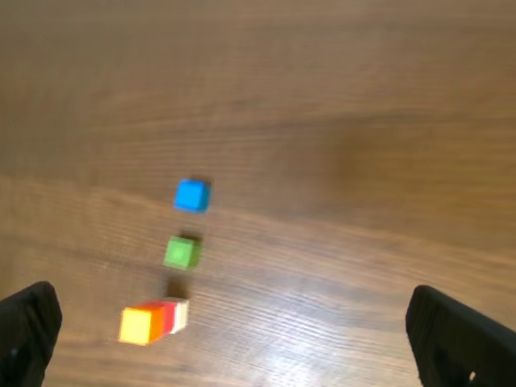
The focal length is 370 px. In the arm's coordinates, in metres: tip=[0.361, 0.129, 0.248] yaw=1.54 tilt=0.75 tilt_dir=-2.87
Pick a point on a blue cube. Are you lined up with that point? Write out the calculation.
Blue cube: at (192, 195)
Where the gripper would land if it went straight down: (307, 280)
Error right in the image ~ -0.112 m
Error up in the image ~ 0.083 m
Image right, in the arm's axes = (cos(yaw), sin(yaw)) = (cos(1.54), sin(1.54)) = (0.031, 1.000)
Image up, in the arm's axes = (-sin(yaw), cos(yaw)) = (-1.000, 0.031)
Move = error right * image right + error up * image up = -0.112 * (0.031, 1.000) + 0.083 * (-1.000, 0.031) = (-0.086, -0.109) m
New position = tip + move = (0.361, 0.129) + (-0.086, -0.109) = (0.275, 0.020) m
Length of the move = sqrt((-0.086)**2 + (-0.109)**2) = 0.139 m
Lined up (within 0.02 m)? 0.139 >= 0.02, so no
